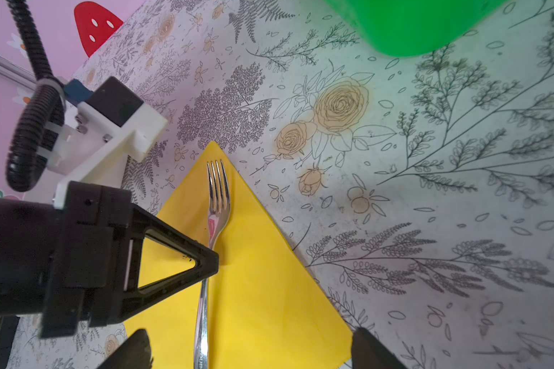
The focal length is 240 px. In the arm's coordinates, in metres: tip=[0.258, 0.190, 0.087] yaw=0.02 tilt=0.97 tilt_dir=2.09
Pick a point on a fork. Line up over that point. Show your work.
Fork: at (220, 198)
Where the gripper would land: (315, 325)
Error right in the image: about -0.077 m
Error up in the image: about 0.096 m
Image right, in the arm's axes = (cos(yaw), sin(yaw)) = (cos(0.02), sin(0.02)) = (1.000, 0.020)
Image up, in the arm's axes = (-sin(yaw), cos(yaw)) = (-0.020, 1.000)
Move = error right * image right + error up * image up = -0.077 * (1.000, 0.020) + 0.096 * (-0.020, 1.000) = (-0.079, 0.094) m
Target = tip + move = (0.258, 0.190) + (-0.079, 0.094) = (0.179, 0.284) m
Distance to move = sqrt((-0.079)^2 + 0.094^2) = 0.123 m
Lined up already (within 0.02 m)? 0.123 >= 0.02, so no
